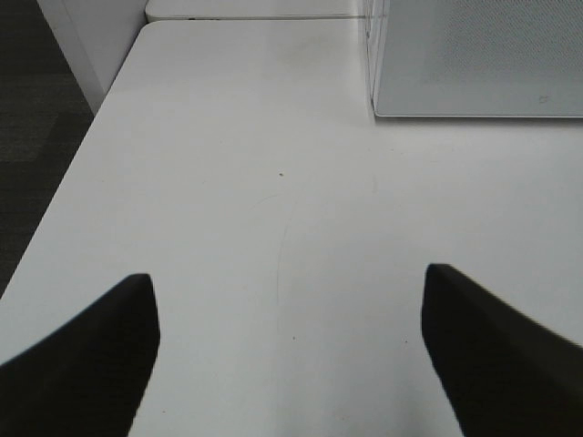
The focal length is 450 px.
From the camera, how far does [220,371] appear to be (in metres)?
0.356

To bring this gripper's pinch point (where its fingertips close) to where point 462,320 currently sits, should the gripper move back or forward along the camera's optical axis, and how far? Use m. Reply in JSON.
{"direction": "back", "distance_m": 0.022}

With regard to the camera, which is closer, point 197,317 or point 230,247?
point 197,317

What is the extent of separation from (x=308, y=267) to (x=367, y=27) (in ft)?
1.250

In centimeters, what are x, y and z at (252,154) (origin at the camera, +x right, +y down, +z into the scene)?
(-4.2, -5.0, 51.2)

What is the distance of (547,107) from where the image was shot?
1.638 ft

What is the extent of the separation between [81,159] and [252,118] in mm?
204

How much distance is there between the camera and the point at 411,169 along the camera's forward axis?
1.590 feet

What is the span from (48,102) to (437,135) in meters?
1.663

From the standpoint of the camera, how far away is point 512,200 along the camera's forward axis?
17.75 inches

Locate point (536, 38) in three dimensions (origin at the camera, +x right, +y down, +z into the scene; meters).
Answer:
(0.235, -0.153, 0.434)

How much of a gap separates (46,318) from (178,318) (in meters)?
0.116

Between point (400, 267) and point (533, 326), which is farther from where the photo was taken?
point (400, 267)

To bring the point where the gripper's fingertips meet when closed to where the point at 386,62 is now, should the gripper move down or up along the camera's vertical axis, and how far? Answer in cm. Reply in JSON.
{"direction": "up", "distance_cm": 17.3}

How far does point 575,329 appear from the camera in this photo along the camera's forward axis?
1.196ft

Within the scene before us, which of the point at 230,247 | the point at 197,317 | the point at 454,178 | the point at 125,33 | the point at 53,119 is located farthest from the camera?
the point at 53,119

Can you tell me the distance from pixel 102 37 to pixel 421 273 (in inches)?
19.18

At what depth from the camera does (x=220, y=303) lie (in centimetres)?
39.4

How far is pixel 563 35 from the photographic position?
0.430 m

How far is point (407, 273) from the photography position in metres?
0.404

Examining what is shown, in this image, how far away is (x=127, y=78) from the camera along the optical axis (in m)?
0.621

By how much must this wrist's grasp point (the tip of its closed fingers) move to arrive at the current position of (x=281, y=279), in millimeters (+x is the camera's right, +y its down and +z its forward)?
(-7, 42, 285)

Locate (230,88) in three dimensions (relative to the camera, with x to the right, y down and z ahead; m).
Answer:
(-0.079, -0.145, 0.594)

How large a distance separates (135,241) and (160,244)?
1.03 inches

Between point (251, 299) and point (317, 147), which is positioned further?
point (317, 147)

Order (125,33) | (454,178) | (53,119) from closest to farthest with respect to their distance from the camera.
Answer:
1. (454,178)
2. (125,33)
3. (53,119)

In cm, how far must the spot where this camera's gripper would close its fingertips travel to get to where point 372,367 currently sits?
26.0
